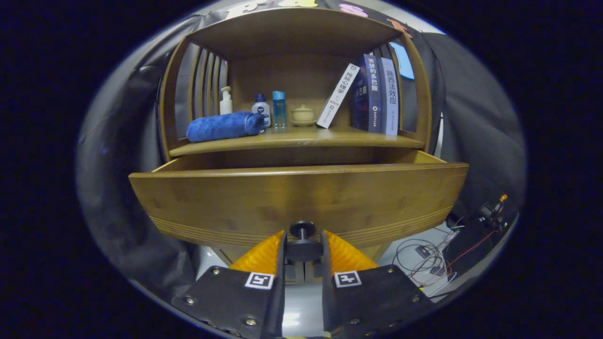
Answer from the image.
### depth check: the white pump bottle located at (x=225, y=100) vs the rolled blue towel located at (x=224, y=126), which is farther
My answer is the white pump bottle.

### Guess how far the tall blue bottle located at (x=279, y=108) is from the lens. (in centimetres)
I'd estimate 45.2 cm.

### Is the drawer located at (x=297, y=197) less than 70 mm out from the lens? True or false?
False

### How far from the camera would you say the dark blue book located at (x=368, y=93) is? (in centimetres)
That's 31.4 cm.

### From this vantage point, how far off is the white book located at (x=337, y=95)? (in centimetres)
That's 35.9 cm.

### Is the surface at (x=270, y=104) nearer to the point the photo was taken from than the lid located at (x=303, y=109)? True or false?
False

